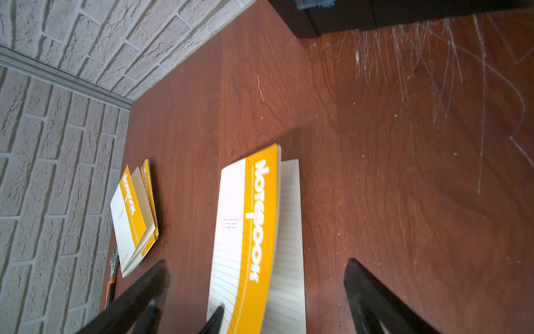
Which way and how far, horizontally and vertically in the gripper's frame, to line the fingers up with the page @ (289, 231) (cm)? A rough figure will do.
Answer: 4 to the right, 8 down
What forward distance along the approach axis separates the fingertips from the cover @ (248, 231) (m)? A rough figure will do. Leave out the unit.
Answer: 0.12
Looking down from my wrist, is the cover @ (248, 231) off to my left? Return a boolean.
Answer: True
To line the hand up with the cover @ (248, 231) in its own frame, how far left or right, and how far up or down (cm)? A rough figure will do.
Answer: 2 to the left, 9 down
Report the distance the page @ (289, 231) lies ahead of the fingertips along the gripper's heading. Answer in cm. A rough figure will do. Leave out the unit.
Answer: 11
